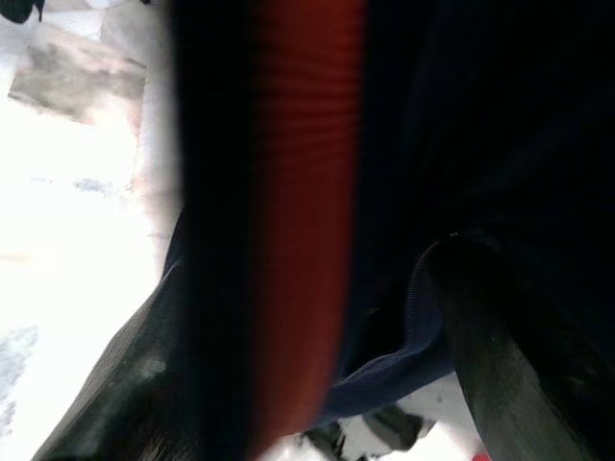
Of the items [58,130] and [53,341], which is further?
[58,130]

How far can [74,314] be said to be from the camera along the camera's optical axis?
2.444 feet

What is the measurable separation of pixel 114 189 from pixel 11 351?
15.24 inches

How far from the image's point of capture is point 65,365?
2.286 feet

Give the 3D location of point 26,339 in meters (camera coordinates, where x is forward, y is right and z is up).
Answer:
(0.698, -0.521, -0.198)

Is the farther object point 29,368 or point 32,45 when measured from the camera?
point 32,45

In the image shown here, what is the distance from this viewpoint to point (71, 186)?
0.875 metres

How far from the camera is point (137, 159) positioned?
964 millimetres

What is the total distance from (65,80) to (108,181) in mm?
354

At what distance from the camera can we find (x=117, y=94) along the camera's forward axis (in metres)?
1.050

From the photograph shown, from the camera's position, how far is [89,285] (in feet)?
2.562

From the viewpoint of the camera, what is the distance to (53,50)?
1.064m

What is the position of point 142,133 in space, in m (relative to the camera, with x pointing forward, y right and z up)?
(1.007, -0.445, 0.252)

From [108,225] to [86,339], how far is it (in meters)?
0.254

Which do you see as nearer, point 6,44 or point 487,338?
point 487,338

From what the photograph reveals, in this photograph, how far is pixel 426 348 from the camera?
0.335ft

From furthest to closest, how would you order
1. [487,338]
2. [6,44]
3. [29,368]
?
[6,44], [29,368], [487,338]

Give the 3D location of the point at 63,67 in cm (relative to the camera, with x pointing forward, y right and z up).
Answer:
(104.2, -67.6, 44.1)

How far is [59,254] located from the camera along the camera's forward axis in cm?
79.4

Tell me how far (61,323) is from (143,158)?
0.432m

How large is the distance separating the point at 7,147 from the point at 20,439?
62.6cm

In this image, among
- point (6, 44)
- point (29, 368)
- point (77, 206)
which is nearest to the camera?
point (29, 368)

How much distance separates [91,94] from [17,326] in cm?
62.7
